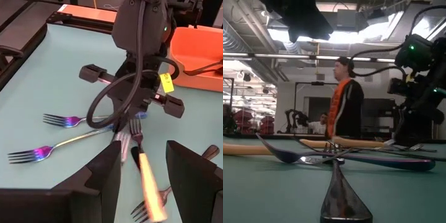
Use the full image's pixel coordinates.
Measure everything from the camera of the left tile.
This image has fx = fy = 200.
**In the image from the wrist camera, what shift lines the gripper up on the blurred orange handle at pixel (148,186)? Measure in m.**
Right by 0.027 meters / down by 0.159 meters

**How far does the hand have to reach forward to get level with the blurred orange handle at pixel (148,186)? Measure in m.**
0.160 meters

